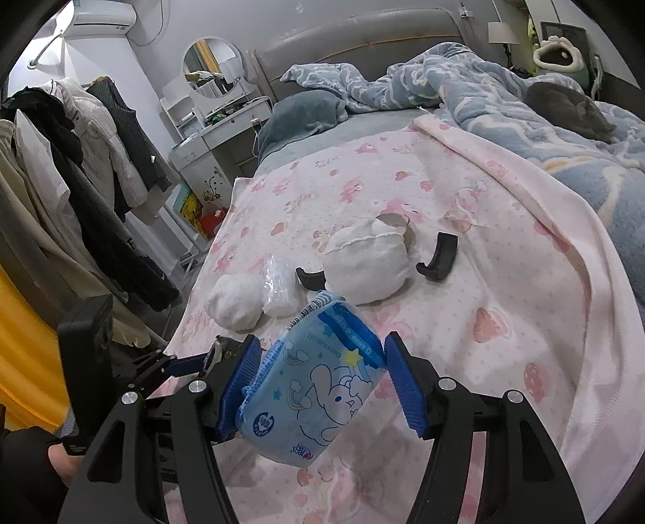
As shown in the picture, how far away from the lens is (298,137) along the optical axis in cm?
83.2

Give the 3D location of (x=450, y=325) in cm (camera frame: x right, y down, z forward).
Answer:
(9.5, 4.0, 16.4)

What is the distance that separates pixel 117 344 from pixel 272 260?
873 mm

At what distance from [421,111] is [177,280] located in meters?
1.478

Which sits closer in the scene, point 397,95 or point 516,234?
point 516,234

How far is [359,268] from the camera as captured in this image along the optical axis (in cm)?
19.9

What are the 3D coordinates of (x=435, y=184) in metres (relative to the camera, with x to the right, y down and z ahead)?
(0.145, -0.112, 0.278)

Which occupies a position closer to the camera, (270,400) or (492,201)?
(270,400)

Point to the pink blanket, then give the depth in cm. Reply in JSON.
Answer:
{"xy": [504, 282], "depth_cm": 15.8}

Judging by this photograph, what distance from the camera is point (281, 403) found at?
0.080 meters

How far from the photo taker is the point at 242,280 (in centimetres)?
24.5

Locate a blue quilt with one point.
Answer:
(521, 107)

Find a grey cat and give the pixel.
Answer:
[569,109]

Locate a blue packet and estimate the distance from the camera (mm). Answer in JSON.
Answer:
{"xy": [319, 387], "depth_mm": 91}

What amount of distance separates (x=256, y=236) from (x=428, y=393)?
355 millimetres

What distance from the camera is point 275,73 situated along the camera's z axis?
1189mm

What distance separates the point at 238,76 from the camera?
1.165 meters

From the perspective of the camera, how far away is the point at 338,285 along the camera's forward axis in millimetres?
210

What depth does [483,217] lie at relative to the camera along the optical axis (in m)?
0.184

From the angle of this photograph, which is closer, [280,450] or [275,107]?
[280,450]

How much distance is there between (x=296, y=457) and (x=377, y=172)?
1.324 ft
